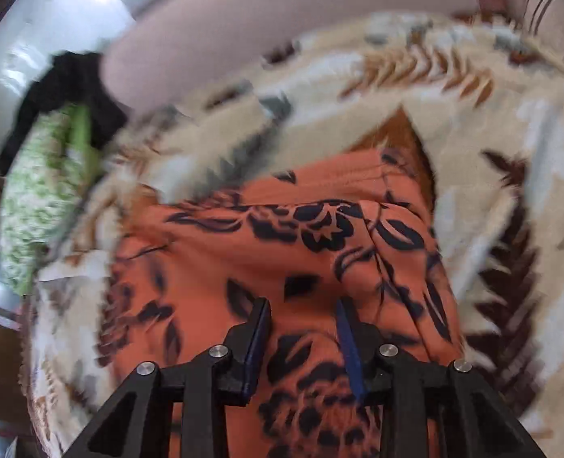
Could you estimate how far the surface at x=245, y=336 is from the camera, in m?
The surface at x=245, y=336 sits about 0.085 m away.
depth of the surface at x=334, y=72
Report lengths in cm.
22.6 cm or so.
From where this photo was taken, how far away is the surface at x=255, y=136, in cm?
Looks like 22.6 cm.
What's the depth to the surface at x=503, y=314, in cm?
9.7 cm or so.
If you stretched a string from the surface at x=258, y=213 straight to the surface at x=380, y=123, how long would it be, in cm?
It's about 13.1 cm.
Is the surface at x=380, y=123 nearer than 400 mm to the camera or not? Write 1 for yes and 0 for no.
1
